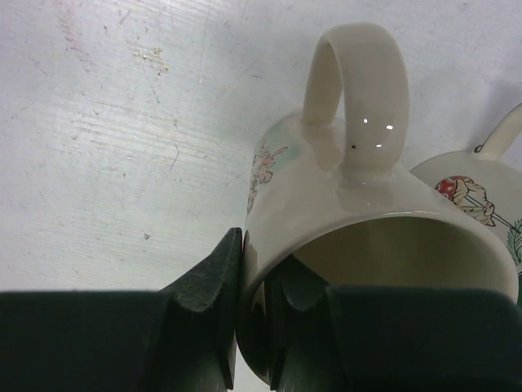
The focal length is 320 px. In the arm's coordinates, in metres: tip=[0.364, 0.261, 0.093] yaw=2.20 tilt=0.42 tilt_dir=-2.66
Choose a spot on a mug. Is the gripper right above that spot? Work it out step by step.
Mug: at (359, 212)
Where the gripper would land: (253, 235)
Offset right in the image ≈ 0.025 m
Offset up in the image ≈ 0.041 m
Image right, in the arm's axes = (cos(yaw), sin(yaw)) = (cos(2.20), sin(2.20)) = (-0.589, 0.808)
Image up, in the arm's axes = (-sin(yaw), cos(yaw)) = (-0.808, -0.589)
Move = offset right · image right + offset up · image up = 0.025 · (-0.589, 0.808) + 0.041 · (-0.808, -0.589) = (-0.048, -0.004) m
Target = tip + move = (0.364, 0.261) + (-0.048, -0.004) = (0.316, 0.257) m
Distance to move = √((-0.048)² + (-0.004)²) = 0.048 m
Lined up (within 0.02 m)? 0.048 ≥ 0.02, so no
